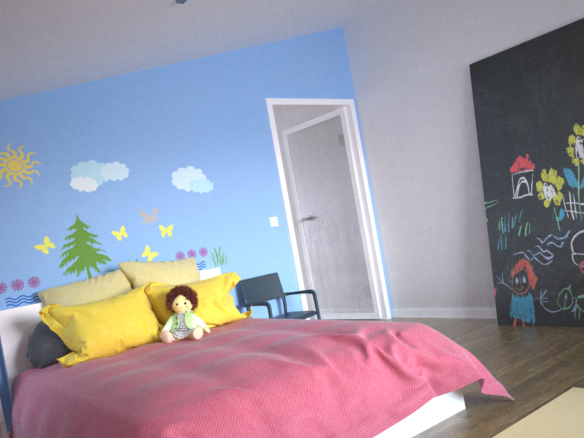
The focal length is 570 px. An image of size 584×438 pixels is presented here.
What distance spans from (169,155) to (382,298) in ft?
8.05

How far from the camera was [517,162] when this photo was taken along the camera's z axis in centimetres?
414

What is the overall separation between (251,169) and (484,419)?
111 inches

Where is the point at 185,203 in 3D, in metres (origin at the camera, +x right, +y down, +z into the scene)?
(-0.80, -0.11, 4.27)

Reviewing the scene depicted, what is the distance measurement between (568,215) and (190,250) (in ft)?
8.78

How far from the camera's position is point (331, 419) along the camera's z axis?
2070 mm

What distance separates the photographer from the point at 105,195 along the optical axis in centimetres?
391

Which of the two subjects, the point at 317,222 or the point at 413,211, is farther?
the point at 317,222

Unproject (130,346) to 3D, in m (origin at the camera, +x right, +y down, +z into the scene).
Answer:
(-0.92, 0.73, 3.18)

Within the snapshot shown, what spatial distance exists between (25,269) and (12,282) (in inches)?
4.4

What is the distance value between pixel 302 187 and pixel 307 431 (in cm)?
418

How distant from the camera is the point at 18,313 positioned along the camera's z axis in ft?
11.2

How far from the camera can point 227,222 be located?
4.46 meters

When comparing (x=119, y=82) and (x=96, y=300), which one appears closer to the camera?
(x=96, y=300)

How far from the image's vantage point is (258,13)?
3.85 metres

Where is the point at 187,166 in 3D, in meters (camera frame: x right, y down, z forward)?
(-0.79, -0.40, 4.32)

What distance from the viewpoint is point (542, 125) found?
399 centimetres

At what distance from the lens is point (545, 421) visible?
7.55 ft

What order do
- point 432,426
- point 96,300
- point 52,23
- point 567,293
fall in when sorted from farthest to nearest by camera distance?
1. point 567,293
2. point 96,300
3. point 52,23
4. point 432,426

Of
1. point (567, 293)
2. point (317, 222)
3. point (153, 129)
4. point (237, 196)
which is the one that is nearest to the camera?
point (567, 293)

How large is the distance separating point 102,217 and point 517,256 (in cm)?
297

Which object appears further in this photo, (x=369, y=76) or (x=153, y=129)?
(x=369, y=76)

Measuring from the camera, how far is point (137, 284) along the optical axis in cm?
363
